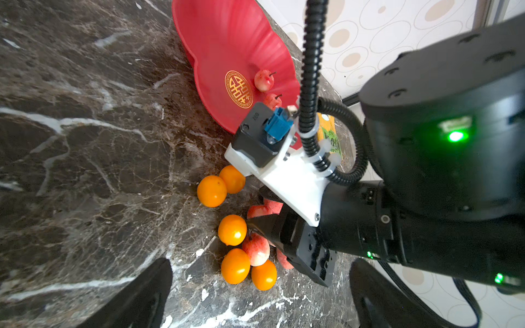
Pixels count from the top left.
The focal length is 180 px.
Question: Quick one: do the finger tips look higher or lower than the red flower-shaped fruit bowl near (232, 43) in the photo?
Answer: lower

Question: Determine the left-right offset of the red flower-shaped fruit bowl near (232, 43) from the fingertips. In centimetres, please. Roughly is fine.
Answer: left 5 cm

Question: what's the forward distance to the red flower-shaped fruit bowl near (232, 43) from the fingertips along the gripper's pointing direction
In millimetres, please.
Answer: 297 mm

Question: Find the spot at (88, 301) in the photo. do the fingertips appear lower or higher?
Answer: higher

